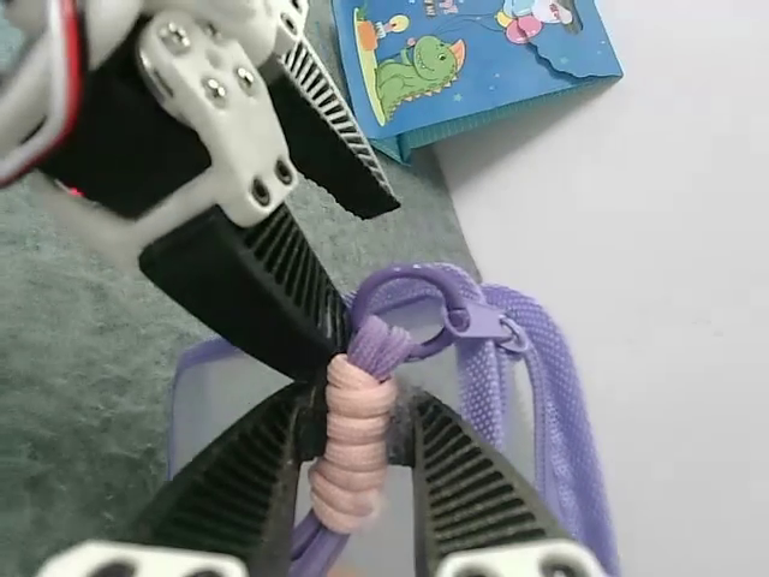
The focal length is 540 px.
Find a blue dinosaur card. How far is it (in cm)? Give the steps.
Pixel: (436, 69)
Edge pixels: (346, 80), (596, 80)
Size in pixels = 596 − 346 = 250 px
Actual size ≈ 25.3 cm
Depth = focal length × actual size / size in pixels = 540 × 25.3 / 250 = 54.6 cm
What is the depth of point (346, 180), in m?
0.160
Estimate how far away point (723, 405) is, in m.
0.448
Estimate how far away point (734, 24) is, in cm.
47.2
